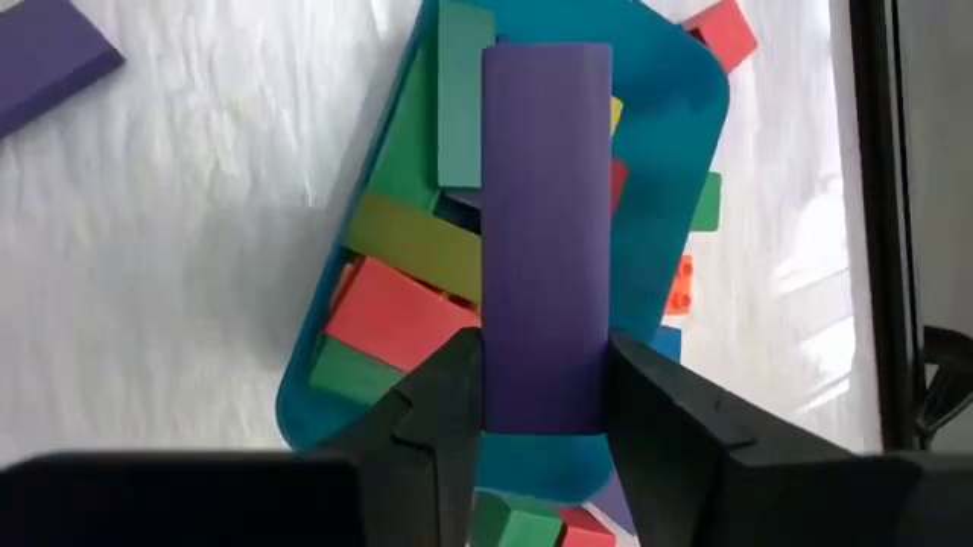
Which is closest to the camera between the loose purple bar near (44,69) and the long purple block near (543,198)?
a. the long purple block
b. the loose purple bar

a. the long purple block

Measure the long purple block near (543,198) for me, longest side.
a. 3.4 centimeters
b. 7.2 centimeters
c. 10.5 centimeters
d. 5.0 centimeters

b. 7.2 centimeters

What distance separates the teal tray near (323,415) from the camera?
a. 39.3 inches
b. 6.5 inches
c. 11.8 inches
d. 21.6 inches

b. 6.5 inches

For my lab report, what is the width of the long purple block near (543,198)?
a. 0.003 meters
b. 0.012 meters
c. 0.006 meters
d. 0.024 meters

d. 0.024 meters

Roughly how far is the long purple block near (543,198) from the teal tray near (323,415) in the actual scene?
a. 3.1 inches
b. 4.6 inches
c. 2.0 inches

b. 4.6 inches

